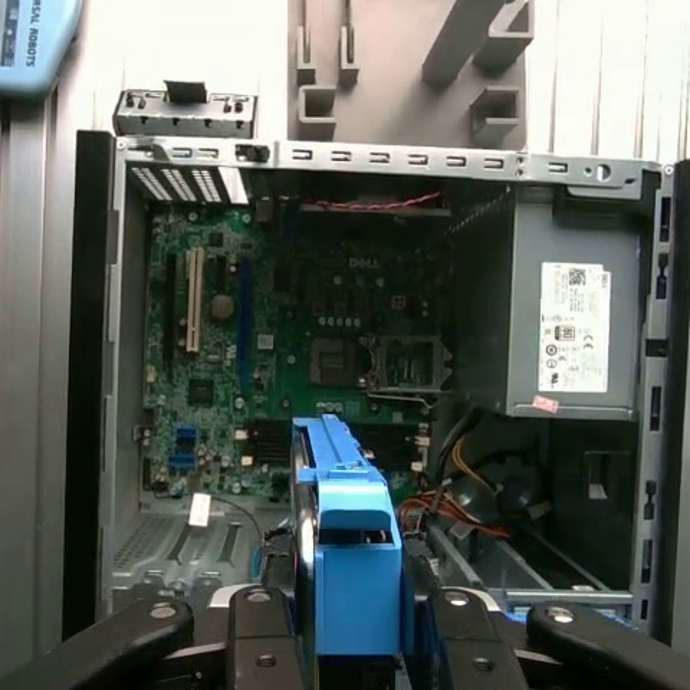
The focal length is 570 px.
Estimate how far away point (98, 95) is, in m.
0.491
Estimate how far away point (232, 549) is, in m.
0.404
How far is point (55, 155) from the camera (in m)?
0.491
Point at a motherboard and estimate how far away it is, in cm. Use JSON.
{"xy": [306, 315], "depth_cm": 47.8}
